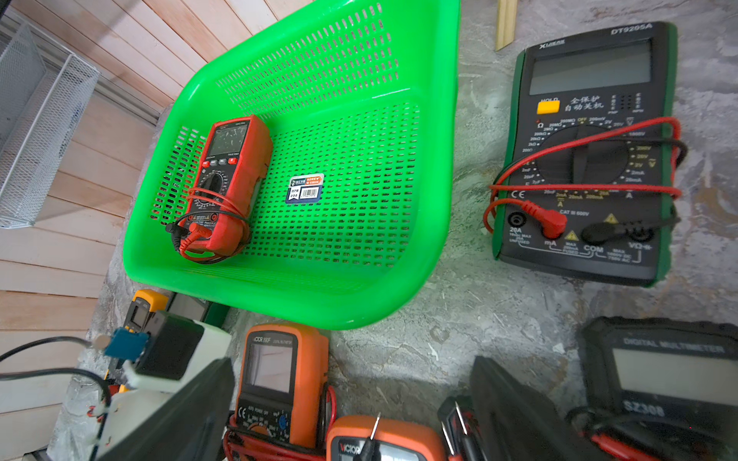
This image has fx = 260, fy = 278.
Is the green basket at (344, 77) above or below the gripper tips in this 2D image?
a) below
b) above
b
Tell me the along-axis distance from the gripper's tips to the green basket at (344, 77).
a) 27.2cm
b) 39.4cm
a
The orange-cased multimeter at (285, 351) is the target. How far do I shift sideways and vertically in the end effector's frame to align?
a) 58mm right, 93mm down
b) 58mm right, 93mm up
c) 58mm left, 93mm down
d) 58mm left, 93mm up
c
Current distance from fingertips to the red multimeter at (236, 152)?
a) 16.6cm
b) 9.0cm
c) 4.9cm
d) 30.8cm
d
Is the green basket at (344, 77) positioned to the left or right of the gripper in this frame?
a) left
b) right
a
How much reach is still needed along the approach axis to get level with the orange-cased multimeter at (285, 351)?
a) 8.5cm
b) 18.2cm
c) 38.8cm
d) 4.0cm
a
